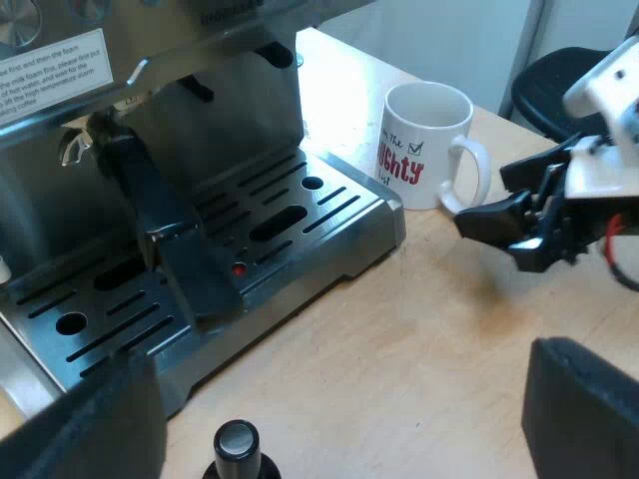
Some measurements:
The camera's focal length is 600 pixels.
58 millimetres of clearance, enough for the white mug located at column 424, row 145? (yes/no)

no

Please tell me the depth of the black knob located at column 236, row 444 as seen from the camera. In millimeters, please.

roughly 326 millimetres

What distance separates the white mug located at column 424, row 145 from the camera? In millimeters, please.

roughly 528 millimetres

